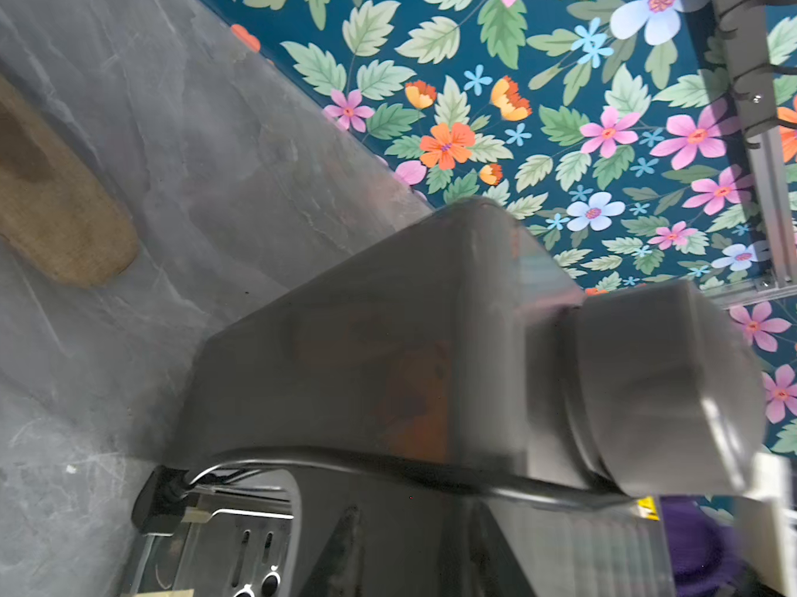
Along the approach direction, how far is the wooden block seen at column 92, row 243 past the fingertips? No need to be exact.
Approximately 7 inches

Is the wooden block seen at column 92, row 243 to the gripper's left or to its right?
Left

